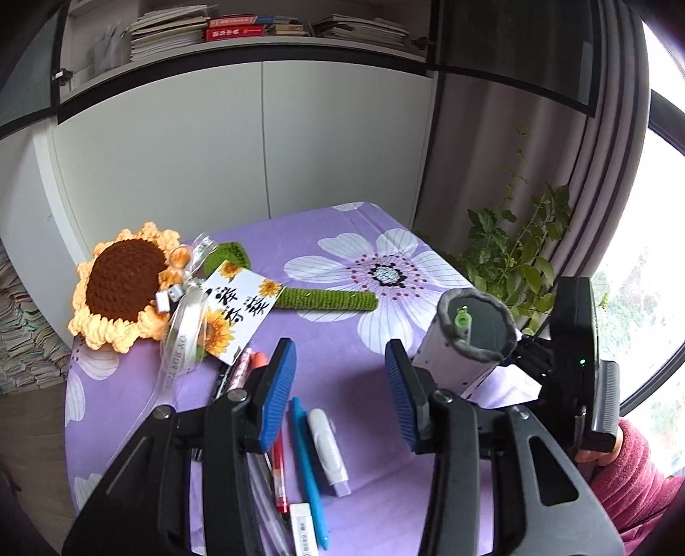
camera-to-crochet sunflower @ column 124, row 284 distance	22.4 centimetres
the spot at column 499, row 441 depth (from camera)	6.1 centimetres
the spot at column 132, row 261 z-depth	24.0 centimetres
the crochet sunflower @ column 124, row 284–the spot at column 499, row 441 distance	34.6 centimetres
